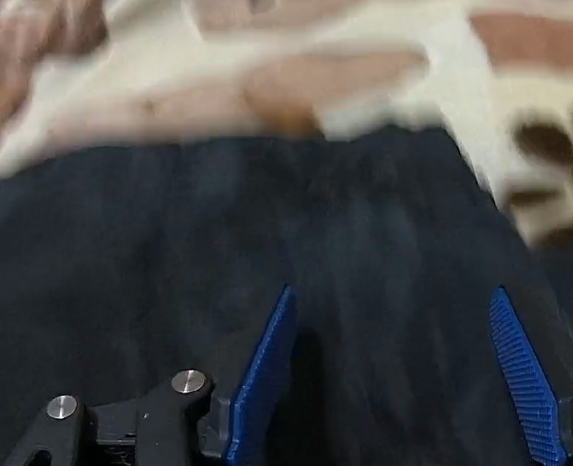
point (x=192, y=99) z-depth:
0.380 meters
point (x=375, y=364) depth (from camera):
0.117 meters
farther of point (x=398, y=389) and point (x=557, y=7):
point (x=557, y=7)
point (x=327, y=115)-point (x=508, y=348) closer to camera:
point (x=508, y=348)
point (x=371, y=76) camera depth:
0.321 meters
point (x=192, y=99) to point (x=508, y=348) straight line:
0.347 meters
